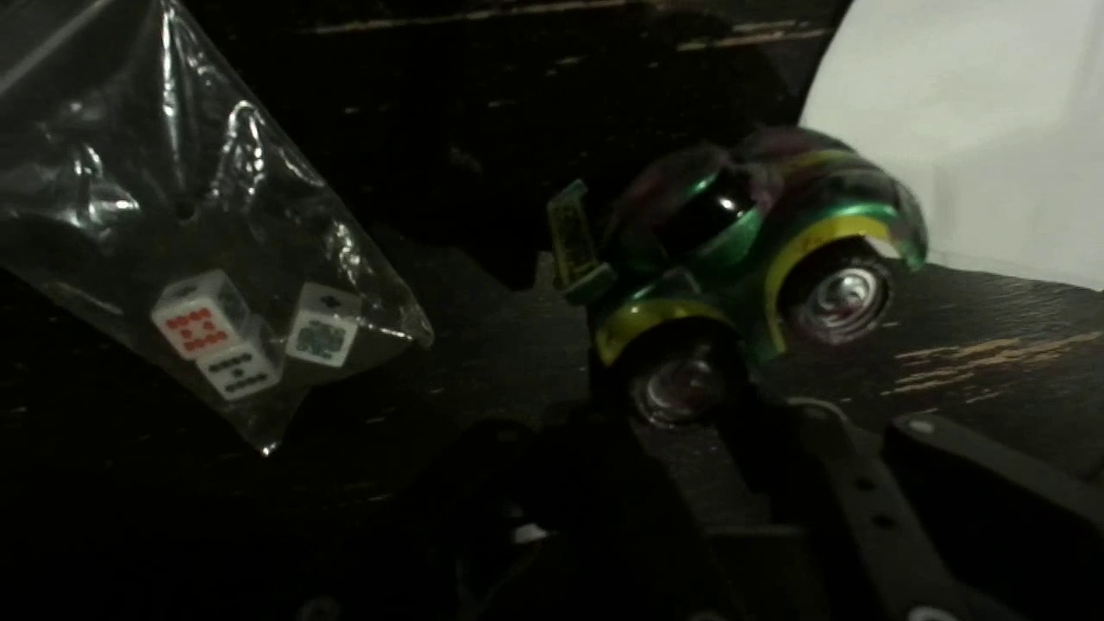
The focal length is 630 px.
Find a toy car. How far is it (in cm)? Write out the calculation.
Position in the image: (742, 263)
Endpoints: (707, 143), (770, 359)
Size in the image = √((770 - 707)² + (359 - 143)²) = 225 px
True size ≈ 5.1 cm
Distance from the camera = focal length × true size / size in the image = 630 × 5.1 / 225 = 14.3 cm
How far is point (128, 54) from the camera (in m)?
0.135
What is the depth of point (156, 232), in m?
0.154
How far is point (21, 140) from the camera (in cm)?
13.9
